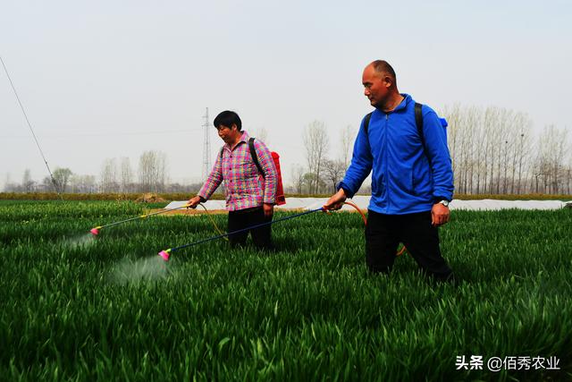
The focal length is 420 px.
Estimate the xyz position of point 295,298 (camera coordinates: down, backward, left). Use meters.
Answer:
(0.67, -2.63, -0.06)

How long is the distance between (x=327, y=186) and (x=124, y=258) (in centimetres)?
4556

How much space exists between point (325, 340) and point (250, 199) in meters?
2.86

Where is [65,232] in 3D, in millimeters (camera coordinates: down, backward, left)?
(638, -6555, 3421)

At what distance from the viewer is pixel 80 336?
2113 millimetres

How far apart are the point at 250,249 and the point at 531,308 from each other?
9.76 feet

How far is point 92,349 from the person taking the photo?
196 centimetres

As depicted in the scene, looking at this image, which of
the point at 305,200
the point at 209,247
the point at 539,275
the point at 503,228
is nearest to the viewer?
the point at 539,275

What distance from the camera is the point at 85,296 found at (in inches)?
105

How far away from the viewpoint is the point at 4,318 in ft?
7.18

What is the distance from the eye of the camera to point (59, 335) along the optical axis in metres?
2.06

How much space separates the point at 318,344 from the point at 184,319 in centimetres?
86

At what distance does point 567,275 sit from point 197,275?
289 centimetres

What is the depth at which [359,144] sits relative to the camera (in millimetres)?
3535

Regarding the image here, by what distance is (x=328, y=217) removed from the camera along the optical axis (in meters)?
8.56

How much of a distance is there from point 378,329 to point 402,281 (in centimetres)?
102

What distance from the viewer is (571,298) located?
8.37ft

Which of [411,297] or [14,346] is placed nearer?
[14,346]

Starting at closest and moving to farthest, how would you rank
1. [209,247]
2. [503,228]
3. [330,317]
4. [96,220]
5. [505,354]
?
1. [505,354]
2. [330,317]
3. [209,247]
4. [503,228]
5. [96,220]

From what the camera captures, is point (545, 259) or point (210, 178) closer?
point (545, 259)

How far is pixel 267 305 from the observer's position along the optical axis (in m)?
2.43

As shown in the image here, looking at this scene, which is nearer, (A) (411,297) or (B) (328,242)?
(A) (411,297)

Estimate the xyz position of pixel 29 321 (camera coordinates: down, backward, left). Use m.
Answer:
(0.66, -2.12, 1.29)
